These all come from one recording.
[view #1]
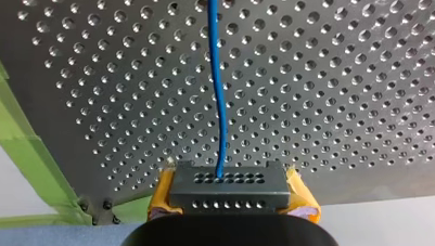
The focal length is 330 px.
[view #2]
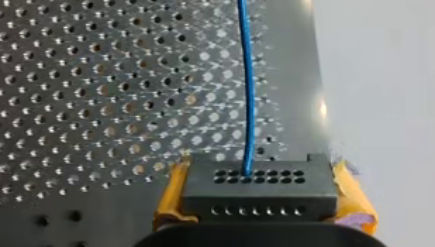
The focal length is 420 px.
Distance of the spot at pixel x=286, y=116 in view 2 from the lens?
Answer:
Around 16.4 inches.
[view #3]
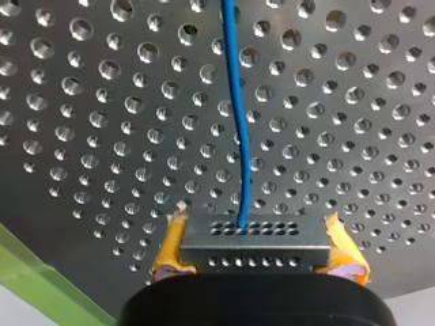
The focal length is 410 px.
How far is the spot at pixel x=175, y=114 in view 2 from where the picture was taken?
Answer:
Its depth is about 16.3 inches.
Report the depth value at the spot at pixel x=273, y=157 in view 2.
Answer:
It's roughly 16.5 inches from the lens.
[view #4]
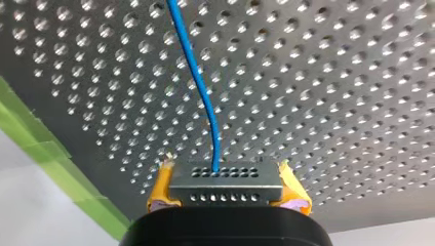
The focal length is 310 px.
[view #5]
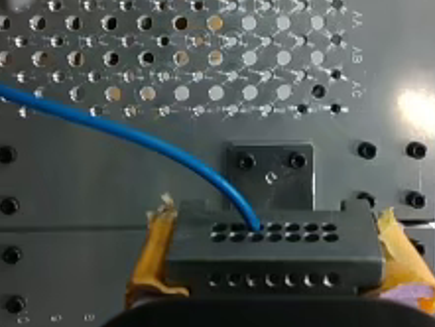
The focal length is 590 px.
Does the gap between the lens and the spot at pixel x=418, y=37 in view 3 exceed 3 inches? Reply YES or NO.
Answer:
YES
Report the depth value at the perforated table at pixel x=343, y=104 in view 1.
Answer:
It's 11.7 inches away.
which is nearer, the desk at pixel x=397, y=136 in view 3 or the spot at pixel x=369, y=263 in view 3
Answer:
The desk at pixel x=397, y=136 in view 3 is closer.
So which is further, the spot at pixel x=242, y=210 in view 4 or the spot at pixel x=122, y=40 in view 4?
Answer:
I'd go with the spot at pixel x=122, y=40 in view 4.
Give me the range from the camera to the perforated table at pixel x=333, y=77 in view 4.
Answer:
Estimated at 9.2 inches.
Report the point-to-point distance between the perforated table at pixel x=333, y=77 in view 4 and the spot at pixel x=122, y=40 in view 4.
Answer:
That's roughly 6.2 inches.
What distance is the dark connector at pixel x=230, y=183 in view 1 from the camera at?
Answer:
The camera is 4.5 inches from the dark connector at pixel x=230, y=183 in view 1.
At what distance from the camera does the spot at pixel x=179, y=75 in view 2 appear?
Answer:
16.2 inches, roughly.
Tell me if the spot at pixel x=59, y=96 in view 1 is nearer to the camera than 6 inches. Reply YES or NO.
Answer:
NO
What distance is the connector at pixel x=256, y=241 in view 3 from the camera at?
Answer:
About 4.4 inches from the camera.
